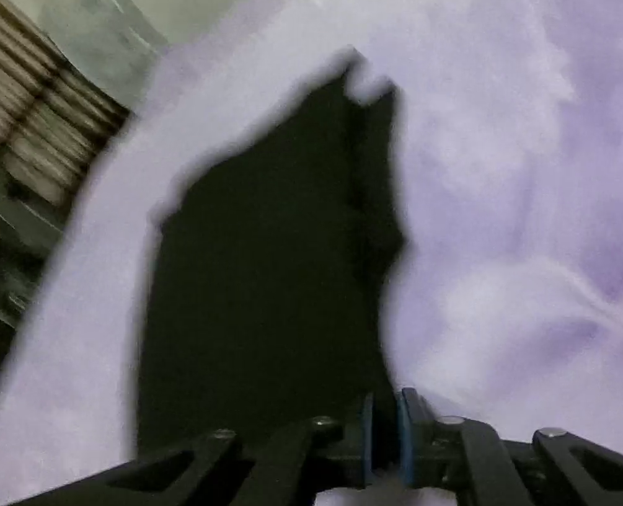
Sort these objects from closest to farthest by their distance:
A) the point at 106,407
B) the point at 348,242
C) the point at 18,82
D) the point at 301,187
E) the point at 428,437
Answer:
the point at 428,437 < the point at 348,242 < the point at 301,187 < the point at 106,407 < the point at 18,82

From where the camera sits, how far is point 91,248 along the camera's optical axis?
26.17 inches

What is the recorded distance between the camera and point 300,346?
188mm

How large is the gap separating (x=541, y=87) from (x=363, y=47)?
196 mm

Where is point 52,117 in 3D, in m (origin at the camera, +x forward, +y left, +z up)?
(1.425, 0.947, 0.500)

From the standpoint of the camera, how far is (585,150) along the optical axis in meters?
0.16

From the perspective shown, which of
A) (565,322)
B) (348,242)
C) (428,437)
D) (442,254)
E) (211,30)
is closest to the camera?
(428,437)

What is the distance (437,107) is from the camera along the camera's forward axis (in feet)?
0.79

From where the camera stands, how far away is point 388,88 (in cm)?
28.9

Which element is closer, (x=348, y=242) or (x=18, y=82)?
(x=348, y=242)

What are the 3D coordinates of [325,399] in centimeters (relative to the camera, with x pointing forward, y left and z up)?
(16.7, -0.5, -5.5)

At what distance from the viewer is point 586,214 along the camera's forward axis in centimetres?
14.8

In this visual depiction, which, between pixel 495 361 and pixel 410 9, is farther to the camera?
pixel 410 9

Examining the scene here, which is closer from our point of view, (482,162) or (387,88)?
(482,162)

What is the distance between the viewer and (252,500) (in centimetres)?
6.4

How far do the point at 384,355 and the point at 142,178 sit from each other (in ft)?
1.92

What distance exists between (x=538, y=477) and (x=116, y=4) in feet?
6.11

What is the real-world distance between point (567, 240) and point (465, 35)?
182mm

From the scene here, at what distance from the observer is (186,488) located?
0.216 feet

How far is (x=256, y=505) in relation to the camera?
0.06 meters

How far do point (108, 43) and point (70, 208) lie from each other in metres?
0.61

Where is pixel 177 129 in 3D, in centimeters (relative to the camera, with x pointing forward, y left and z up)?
(67.6, 21.0, 19.2)

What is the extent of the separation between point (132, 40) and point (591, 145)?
1734mm
